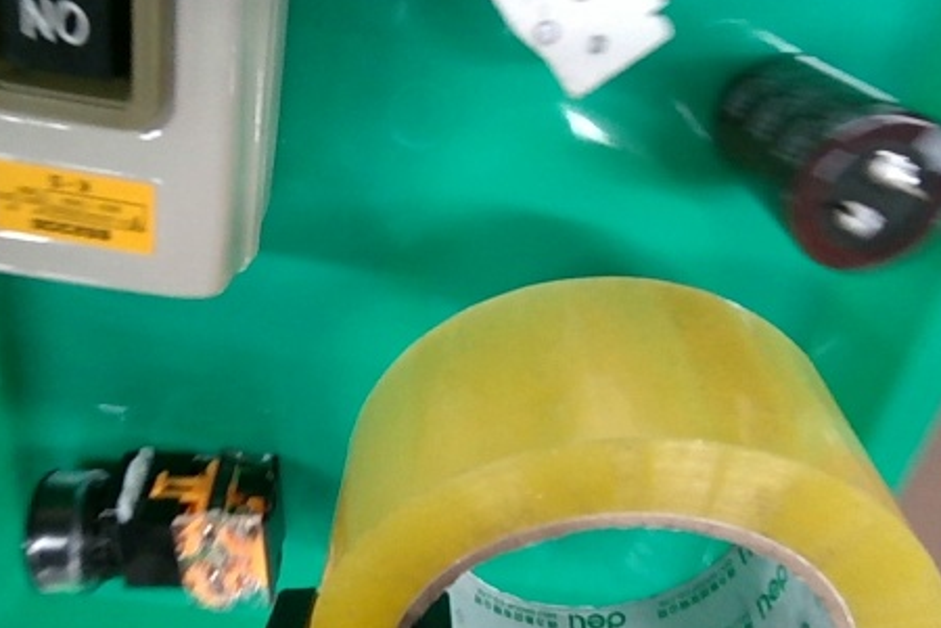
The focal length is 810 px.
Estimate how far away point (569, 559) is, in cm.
25.5
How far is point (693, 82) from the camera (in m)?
0.182
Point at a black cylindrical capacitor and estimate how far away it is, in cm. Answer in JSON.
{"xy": [870, 174], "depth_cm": 14.1}
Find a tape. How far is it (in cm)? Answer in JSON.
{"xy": [582, 405], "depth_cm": 11.4}
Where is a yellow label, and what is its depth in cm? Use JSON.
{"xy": [70, 206], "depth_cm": 14.8}
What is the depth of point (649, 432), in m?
0.108
